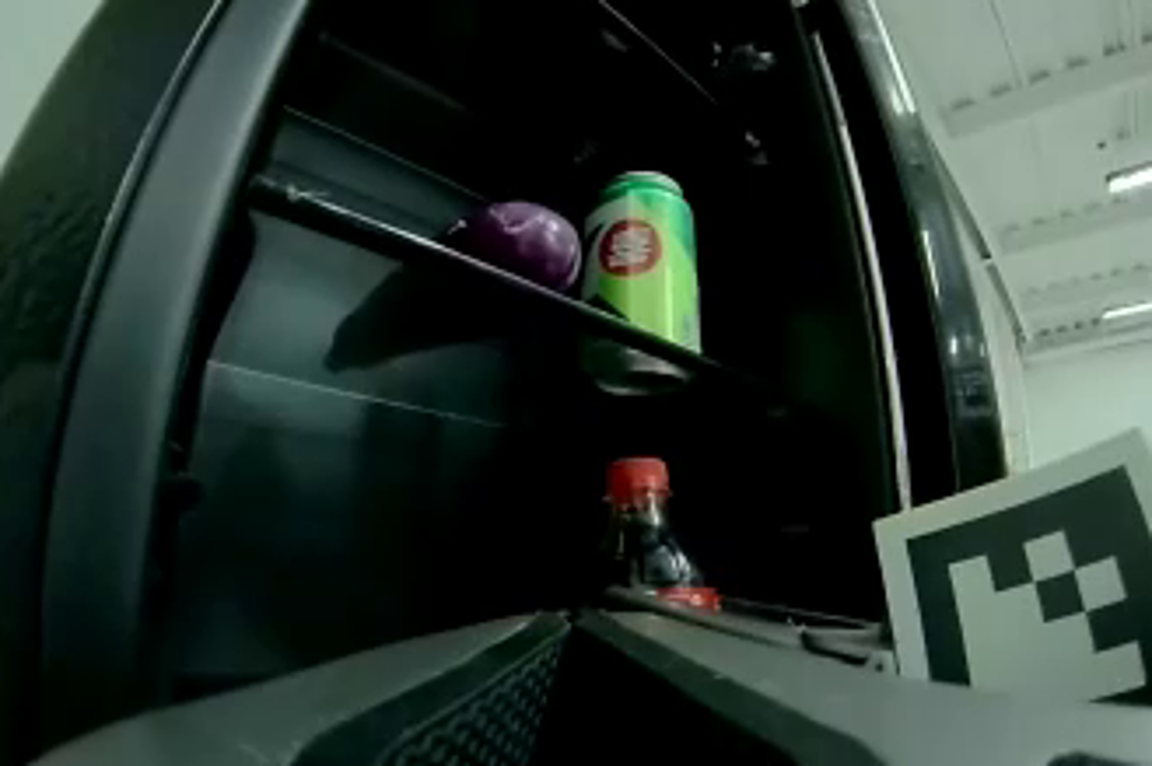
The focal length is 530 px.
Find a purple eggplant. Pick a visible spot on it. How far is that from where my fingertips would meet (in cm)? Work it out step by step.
Where the fingertips would meet: at (600, 601), depth ≈ 11.0 cm
Purple eggplant: at (523, 239), depth ≈ 18.4 cm
Ahead = object depth - fingertip depth = 18.4 - 11.0 = 7.4 cm
Right of the fingertips ≈ -2.2 cm
Down from the fingertips ≈ -9.5 cm
Straight-line distance = √(ahead² + right² + down²) = √(7.4² + (-2.2)² + (-9.5)²) = 12.2 cm
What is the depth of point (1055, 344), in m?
4.922
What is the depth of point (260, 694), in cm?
6.7
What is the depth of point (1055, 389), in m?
4.810
